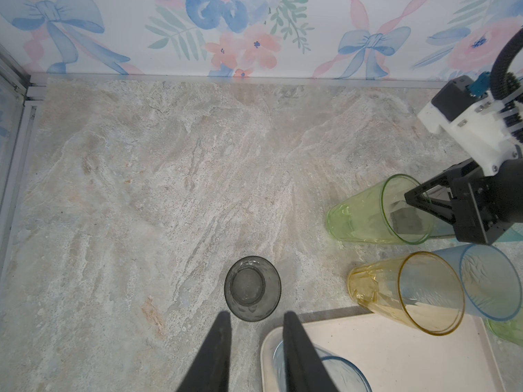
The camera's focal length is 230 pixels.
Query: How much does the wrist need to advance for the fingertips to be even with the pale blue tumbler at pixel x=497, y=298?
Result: 14.3 centimeters
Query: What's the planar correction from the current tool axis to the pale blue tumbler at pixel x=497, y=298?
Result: 30.5 centimeters right and 16.2 centimeters down
